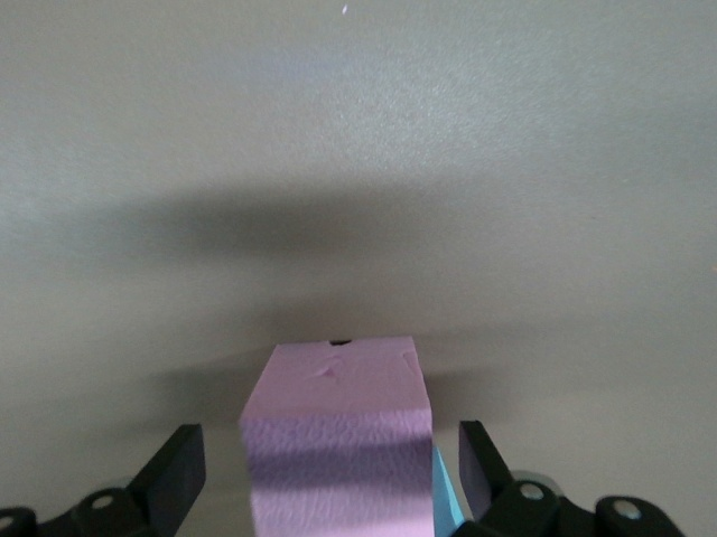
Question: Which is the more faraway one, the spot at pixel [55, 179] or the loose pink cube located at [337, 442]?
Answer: The more distant is the spot at pixel [55, 179].

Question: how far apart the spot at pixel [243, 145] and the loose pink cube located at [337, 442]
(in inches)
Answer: Straight line: 4.5 inches.

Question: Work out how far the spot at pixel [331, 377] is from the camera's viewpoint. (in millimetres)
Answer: 156 millimetres.

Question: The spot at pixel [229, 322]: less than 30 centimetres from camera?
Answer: Yes.

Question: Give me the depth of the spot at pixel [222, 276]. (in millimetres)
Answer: The spot at pixel [222, 276] sits about 181 millimetres away.

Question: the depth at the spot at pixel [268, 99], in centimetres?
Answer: 16.5 centimetres from the camera.

